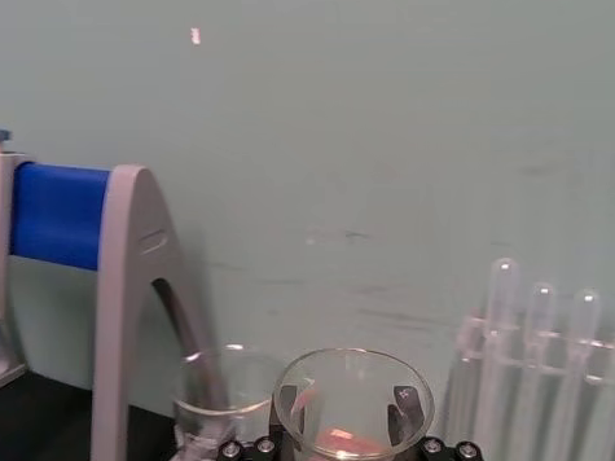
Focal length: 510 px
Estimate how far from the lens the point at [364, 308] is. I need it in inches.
approximately 15.4 inches
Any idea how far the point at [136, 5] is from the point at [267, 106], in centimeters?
approximately 13.8 centimeters
